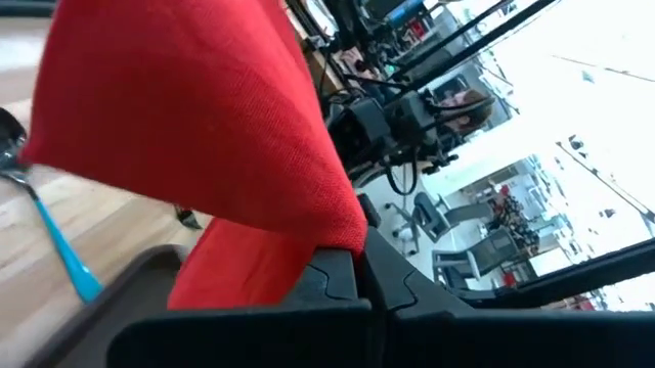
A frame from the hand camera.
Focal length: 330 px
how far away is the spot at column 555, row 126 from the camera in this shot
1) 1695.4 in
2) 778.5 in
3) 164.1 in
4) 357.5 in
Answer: 3)
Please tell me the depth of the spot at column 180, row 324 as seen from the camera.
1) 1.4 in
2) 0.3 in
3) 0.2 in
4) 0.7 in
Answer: 1)
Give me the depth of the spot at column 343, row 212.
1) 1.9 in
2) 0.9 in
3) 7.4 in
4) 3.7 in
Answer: 4)
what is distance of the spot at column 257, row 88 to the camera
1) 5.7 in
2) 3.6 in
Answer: 2)
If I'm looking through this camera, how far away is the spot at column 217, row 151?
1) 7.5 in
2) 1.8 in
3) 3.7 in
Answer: 3)
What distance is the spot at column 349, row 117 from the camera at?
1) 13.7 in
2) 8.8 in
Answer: 1)
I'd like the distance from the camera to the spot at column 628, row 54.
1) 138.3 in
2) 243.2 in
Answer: 1)
